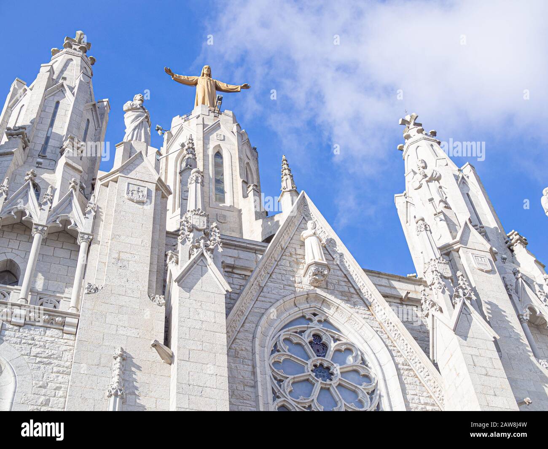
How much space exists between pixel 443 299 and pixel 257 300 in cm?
432

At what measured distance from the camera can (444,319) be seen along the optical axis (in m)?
18.4

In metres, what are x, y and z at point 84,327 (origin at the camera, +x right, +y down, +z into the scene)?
(-3.57, 1.93, 15.32)

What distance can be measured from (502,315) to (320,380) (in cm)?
559

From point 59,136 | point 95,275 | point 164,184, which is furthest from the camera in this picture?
point 59,136

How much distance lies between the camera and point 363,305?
19.8 m

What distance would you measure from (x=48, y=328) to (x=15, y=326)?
2.12ft

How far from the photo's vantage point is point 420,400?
17688 millimetres

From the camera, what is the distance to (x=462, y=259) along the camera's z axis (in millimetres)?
21656

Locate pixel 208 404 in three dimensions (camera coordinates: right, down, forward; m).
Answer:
(-1.12, 3.09, 14.04)

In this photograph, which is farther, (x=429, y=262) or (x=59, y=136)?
(x=59, y=136)

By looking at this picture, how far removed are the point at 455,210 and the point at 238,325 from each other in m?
9.59

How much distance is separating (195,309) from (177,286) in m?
0.66

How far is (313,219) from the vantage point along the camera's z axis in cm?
2180

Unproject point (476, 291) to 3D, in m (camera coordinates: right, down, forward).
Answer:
(5.16, 1.72, 20.72)

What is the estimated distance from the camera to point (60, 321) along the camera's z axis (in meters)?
16.2

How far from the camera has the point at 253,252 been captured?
20.7 meters

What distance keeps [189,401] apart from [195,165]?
10395mm

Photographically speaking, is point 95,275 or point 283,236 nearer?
point 95,275

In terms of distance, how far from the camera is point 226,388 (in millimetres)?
14453

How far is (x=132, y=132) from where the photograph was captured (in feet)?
70.6
